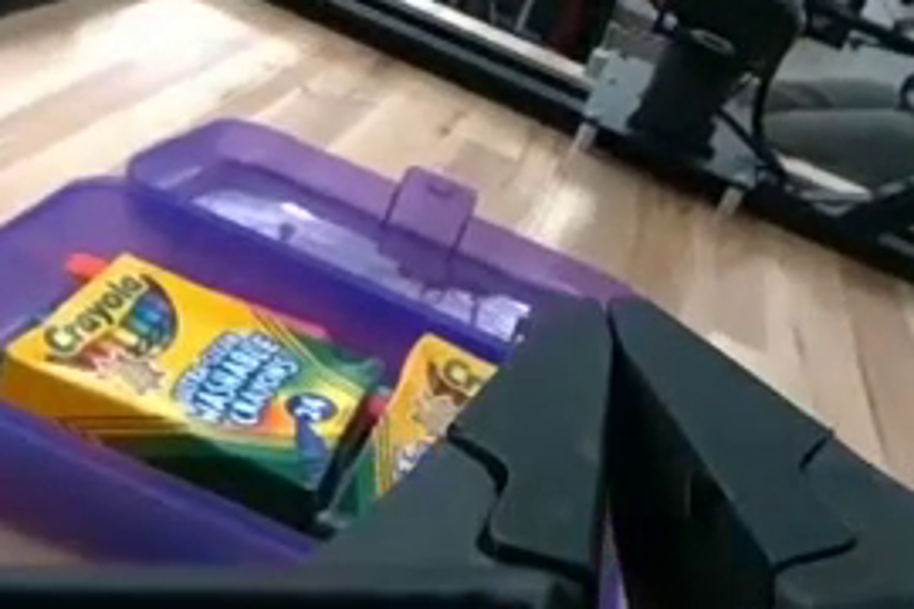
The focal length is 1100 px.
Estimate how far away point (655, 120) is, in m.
0.765
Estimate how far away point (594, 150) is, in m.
0.757
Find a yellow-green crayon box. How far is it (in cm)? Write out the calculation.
Position in the image: (157, 367)
Opposite edges: (44, 318), (343, 445)
Span in the image = sqrt((343 - 44)^2 + (445 - 318)^2) = 325 px
Actual span: about 9.9 cm
Distance from the camera = focal length * actual span / span in the image = 1100 * 9.9 / 325 = 33.5 cm
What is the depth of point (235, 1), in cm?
75.7
